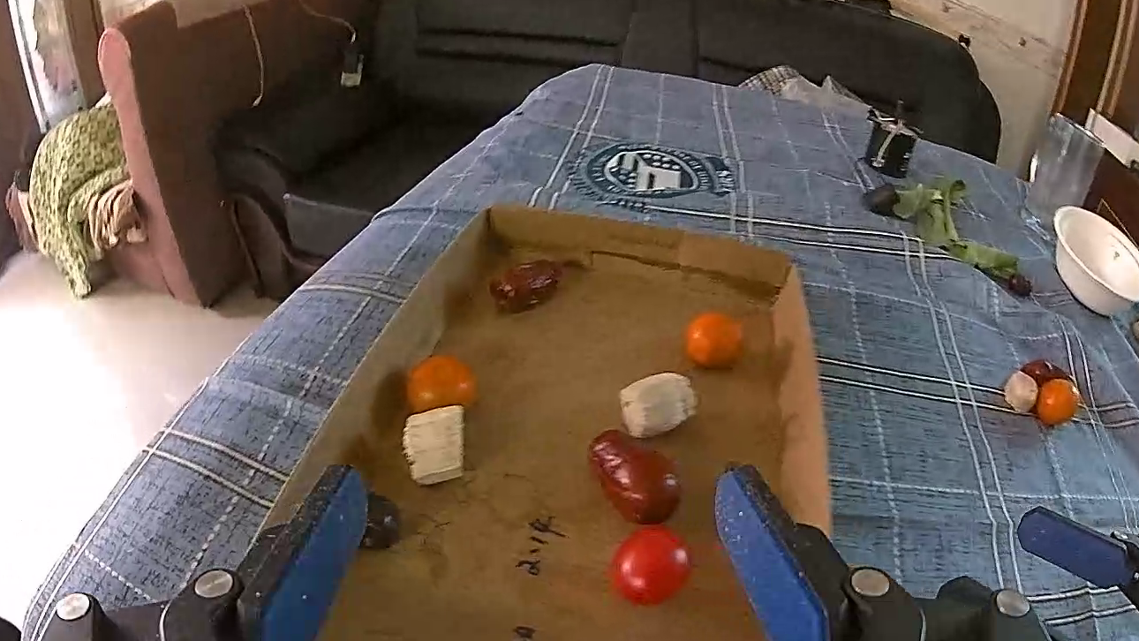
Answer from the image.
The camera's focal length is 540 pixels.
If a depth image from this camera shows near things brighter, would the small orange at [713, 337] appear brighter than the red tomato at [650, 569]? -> No.
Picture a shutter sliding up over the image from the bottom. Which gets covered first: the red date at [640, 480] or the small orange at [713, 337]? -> The red date.
